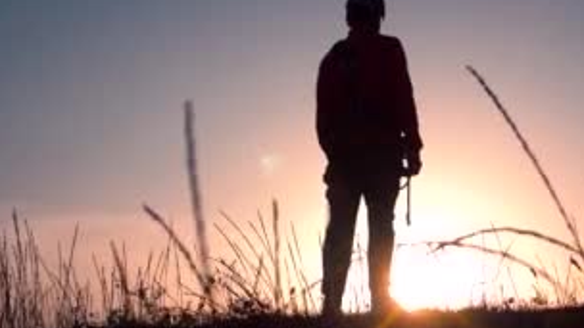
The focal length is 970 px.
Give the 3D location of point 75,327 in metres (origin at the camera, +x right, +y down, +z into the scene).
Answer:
(-1.25, 0.94, 5.52)

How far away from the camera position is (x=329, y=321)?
4832 millimetres

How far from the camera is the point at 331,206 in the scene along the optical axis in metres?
6.50

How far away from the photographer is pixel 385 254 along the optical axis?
21.0 feet

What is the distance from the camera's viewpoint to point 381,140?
253 inches

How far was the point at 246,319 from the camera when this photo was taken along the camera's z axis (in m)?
4.84

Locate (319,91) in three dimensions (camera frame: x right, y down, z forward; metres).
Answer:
(0.19, -0.50, 6.67)

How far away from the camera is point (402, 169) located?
649 cm

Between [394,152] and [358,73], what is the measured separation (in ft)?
1.88

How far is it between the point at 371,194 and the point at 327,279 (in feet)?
2.37

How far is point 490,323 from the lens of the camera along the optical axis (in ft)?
15.4

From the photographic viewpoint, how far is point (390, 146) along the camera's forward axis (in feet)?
21.2

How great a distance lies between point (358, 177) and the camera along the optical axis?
6.43m

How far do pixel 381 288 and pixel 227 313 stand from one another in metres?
2.00

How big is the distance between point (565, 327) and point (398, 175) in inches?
92.3

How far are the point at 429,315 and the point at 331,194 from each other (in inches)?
63.1

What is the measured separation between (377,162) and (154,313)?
192cm

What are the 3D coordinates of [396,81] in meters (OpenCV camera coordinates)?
(0.69, -0.54, 6.48)
